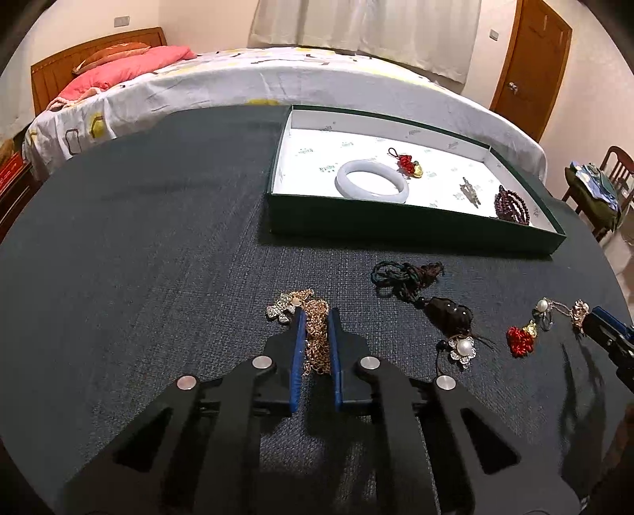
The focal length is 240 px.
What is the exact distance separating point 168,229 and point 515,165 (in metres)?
0.79

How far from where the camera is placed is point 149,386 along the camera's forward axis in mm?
92

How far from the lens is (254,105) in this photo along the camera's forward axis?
43.9cm

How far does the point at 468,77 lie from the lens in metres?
1.31

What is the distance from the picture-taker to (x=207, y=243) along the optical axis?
157mm

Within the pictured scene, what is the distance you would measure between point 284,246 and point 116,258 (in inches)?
5.21

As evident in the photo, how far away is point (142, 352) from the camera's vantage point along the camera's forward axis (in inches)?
4.05

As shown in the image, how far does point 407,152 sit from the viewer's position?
0.29 m

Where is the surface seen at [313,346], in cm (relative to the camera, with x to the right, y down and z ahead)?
(-0.2, 4.6, 12.0)

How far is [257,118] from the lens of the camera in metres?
0.33

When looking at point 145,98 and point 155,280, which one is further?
point 145,98

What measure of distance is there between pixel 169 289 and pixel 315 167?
17.3cm

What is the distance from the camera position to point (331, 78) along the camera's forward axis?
0.42 metres

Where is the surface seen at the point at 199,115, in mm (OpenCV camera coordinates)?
(-220, -264, 364)

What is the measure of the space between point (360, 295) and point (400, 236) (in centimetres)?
5.7

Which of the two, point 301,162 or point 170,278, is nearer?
point 170,278

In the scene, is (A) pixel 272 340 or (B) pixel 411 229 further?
(B) pixel 411 229
